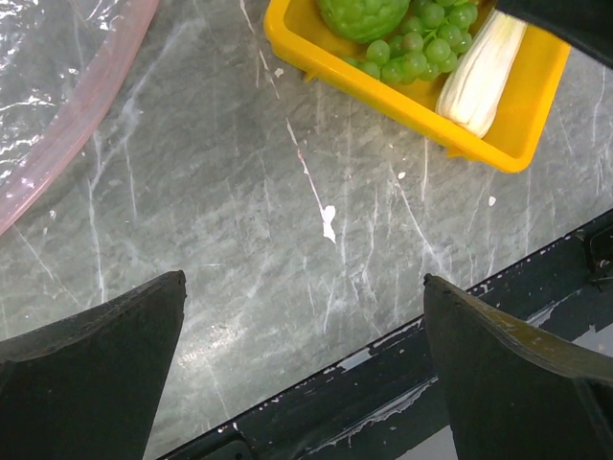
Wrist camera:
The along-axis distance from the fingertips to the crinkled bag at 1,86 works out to 175 mm.
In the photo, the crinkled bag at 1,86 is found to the left of the gripper.
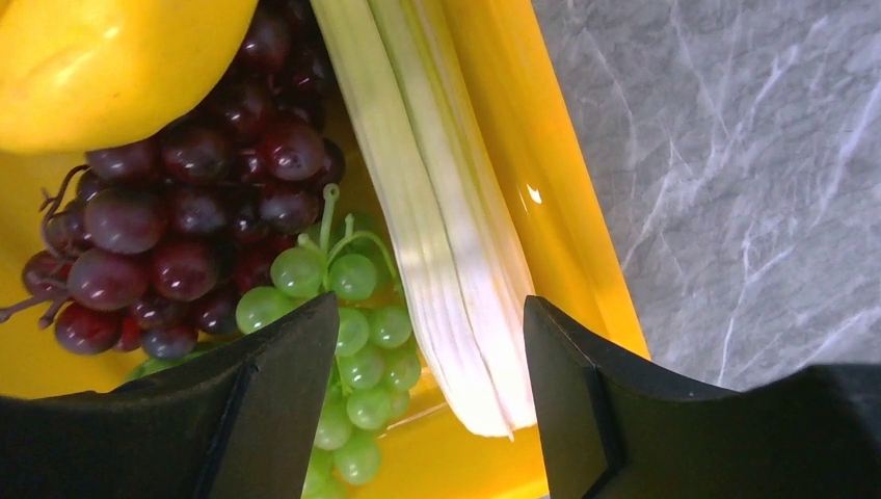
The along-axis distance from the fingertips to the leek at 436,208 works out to 36 mm.
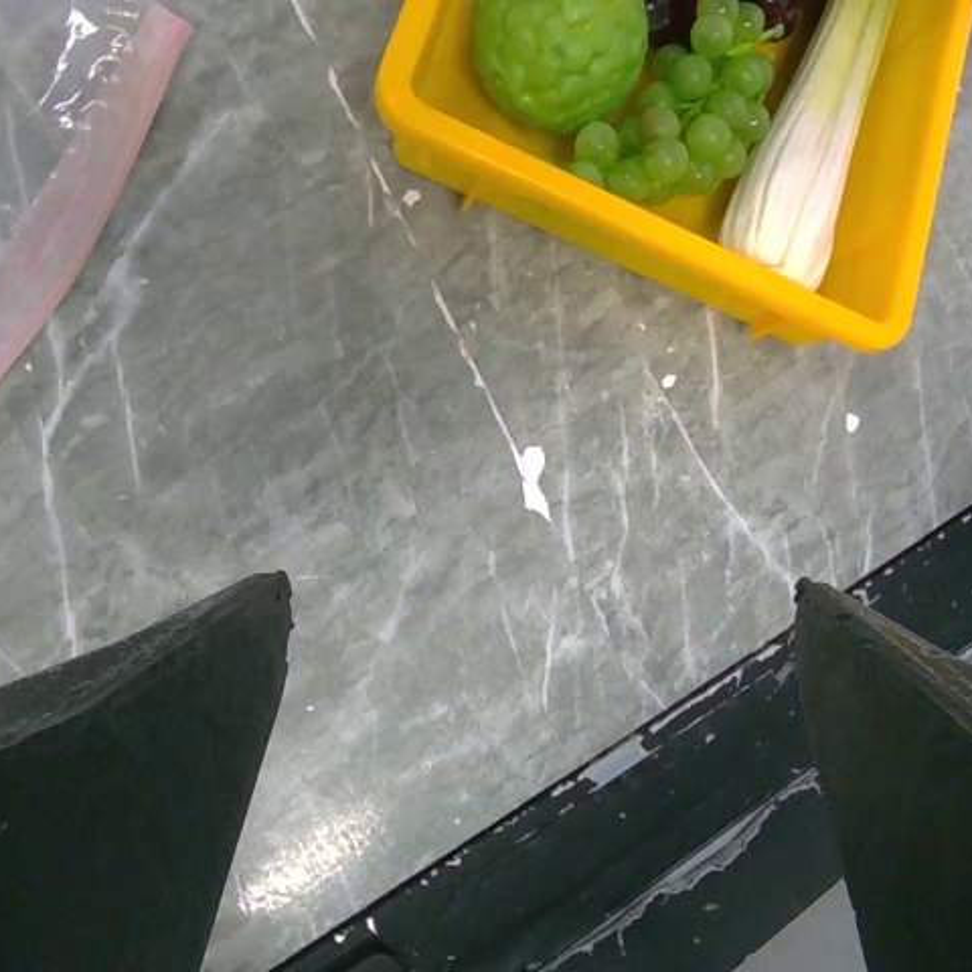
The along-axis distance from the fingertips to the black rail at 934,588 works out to 173 mm.
